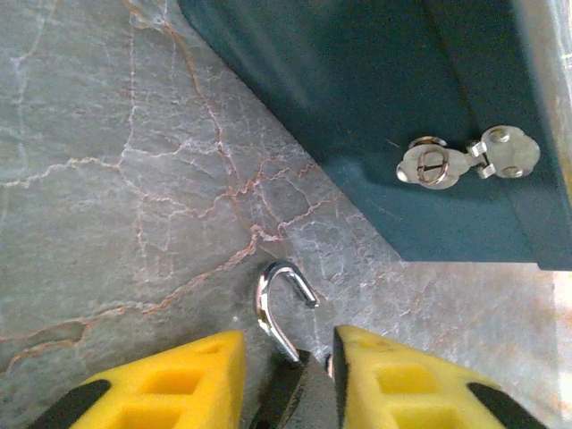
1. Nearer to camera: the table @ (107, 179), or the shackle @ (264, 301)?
The table
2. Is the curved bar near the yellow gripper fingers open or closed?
It is open, with its end free.
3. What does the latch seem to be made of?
It seems to be made of shiny metal.
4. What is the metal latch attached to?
The dark teal box
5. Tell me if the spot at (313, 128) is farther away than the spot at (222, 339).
Yes
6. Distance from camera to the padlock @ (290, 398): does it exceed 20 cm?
No
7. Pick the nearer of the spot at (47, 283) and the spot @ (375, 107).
The spot at (47, 283)
